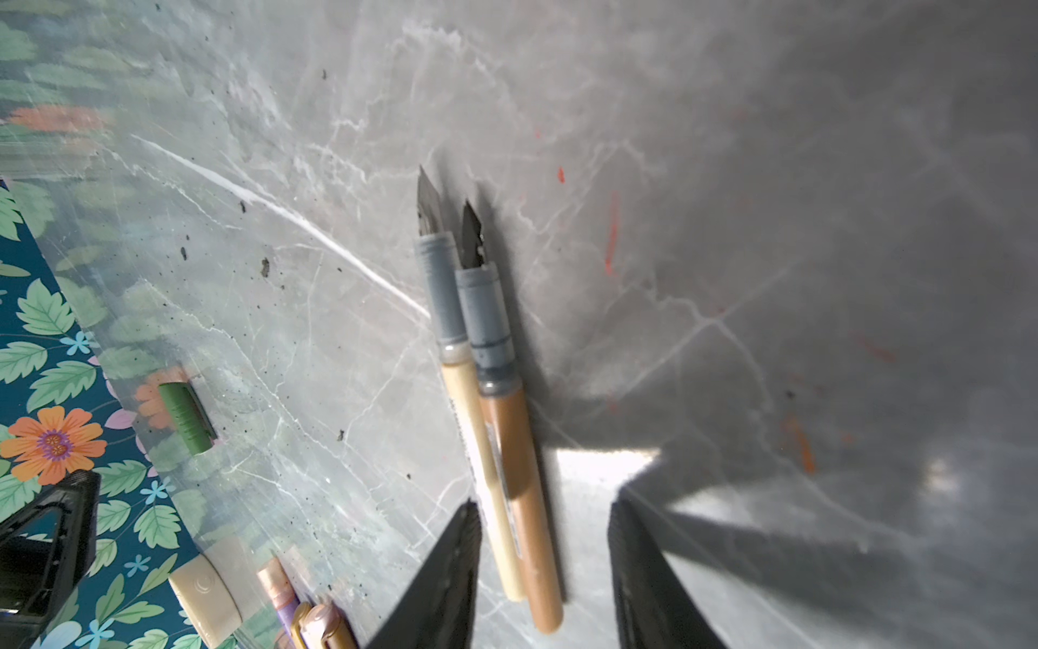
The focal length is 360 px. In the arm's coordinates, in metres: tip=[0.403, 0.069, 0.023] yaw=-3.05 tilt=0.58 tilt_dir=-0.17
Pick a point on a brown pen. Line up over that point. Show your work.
Brown pen: at (518, 449)
Going straight down, the gripper lands at: (560, 488)
Gap right in the image ≈ -0.008 m
Gap up in the image ≈ 0.016 m
Image right, in the arm's axes = (cos(yaw), sin(yaw)) = (cos(-3.05), sin(-3.05)) = (-0.996, -0.091)
Image up, in the arm's axes = (-sin(yaw), cos(yaw)) = (0.091, -0.996)
Move = gap right × image right + gap up × image up = -0.008 × (-0.996, -0.091) + 0.016 × (0.091, -0.996) = (0.009, -0.015) m
Target = tip + move = (0.403, 0.069) + (0.009, -0.015) = (0.412, 0.054) m
Length of the move = √(0.009² + (-0.015)²) = 0.017 m
Lined up to begin with (within 0.02 m)? 0.017 < 0.02, so yes
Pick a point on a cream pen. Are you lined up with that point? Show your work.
Cream pen: at (478, 426)
Going straight down, the gripper lands at: (560, 488)
Gap right in the image ≈ -0.018 m
Gap up in the image ≈ 0.019 m
Image right, in the arm's axes = (cos(yaw), sin(yaw)) = (cos(-3.05), sin(-3.05)) = (-0.996, -0.091)
Image up, in the arm's axes = (-sin(yaw), cos(yaw)) = (0.091, -0.996)
Move = gap right × image right + gap up × image up = -0.018 × (-0.996, -0.091) + 0.019 × (0.091, -0.996) = (0.020, -0.017) m
Target = tip + move = (0.403, 0.069) + (0.020, -0.017) = (0.423, 0.052) m
Length of the move = √(0.020² + (-0.017)²) = 0.026 m
Lined up (within 0.02 m)? 0.026 ≥ 0.02, so no
